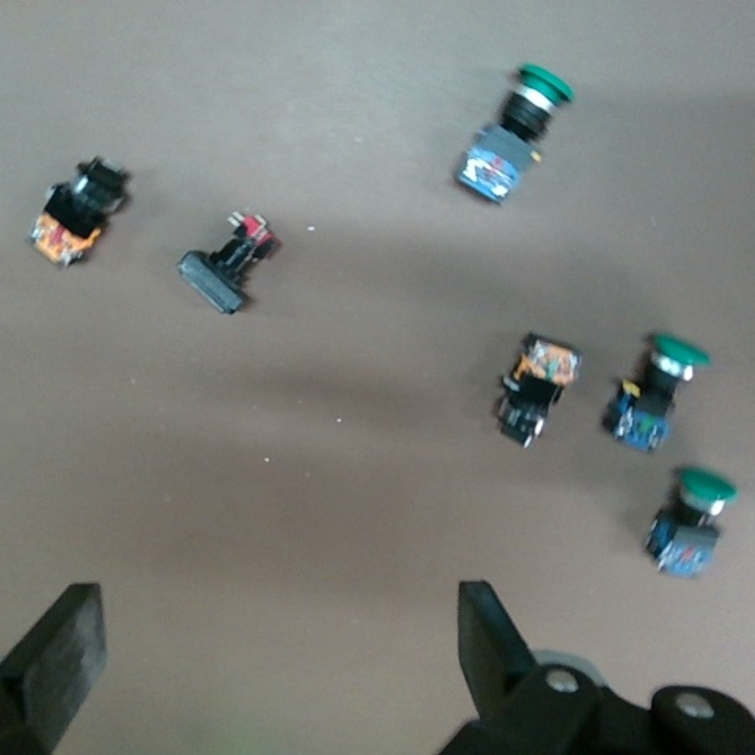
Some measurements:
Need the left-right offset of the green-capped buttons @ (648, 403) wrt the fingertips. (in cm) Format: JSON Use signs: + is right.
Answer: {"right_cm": 24.1}
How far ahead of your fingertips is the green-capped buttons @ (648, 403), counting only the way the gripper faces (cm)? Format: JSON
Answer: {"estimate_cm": 25.5}
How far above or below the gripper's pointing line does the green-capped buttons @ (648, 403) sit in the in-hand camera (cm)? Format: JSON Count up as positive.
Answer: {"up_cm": 1.4}
